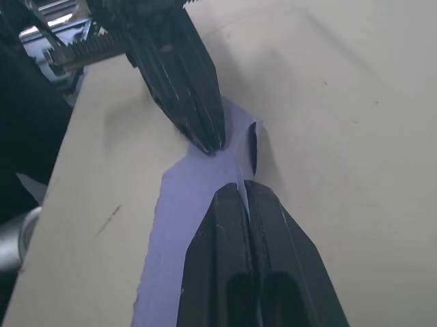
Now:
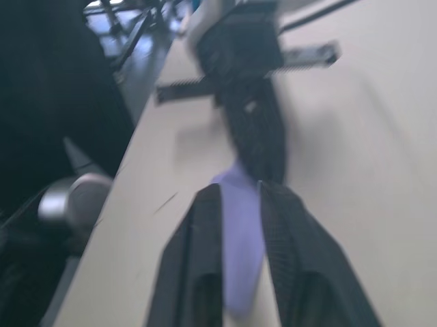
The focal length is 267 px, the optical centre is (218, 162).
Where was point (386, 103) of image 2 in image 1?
[330, 28]
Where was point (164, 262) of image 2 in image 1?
on the gripper
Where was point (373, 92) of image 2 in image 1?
[314, 21]
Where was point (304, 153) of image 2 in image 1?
[250, 99]
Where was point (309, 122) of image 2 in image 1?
[251, 67]
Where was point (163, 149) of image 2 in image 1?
[92, 137]
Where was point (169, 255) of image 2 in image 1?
on the gripper
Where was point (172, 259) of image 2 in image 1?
on the gripper
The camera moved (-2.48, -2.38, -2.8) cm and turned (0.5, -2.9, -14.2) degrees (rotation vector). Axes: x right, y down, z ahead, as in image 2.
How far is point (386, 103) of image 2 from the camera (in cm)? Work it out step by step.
Match in image 1: (330, 28)
Lens distortion: small
With the camera's turn undone = (330, 28) rotated by (-0.5, 2.9, 14.2) degrees = (376, 61)
Shift in y = 61 - 103 = -42 px
Pixels from centre = 61 - 162 = -101 px
Depth = (focal length * move down - pixels from centre * move ahead) / shift = (267 * (-2.38) - (-101) * (-2.8)) / (-42) = (-635.46 - 282.8) / (-42) = -918.26 / (-42) = 21.9 cm
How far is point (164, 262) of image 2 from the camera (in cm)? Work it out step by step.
Match in image 1: it moves with the camera, so can't triangulate
Depth ≈ 6.4 cm
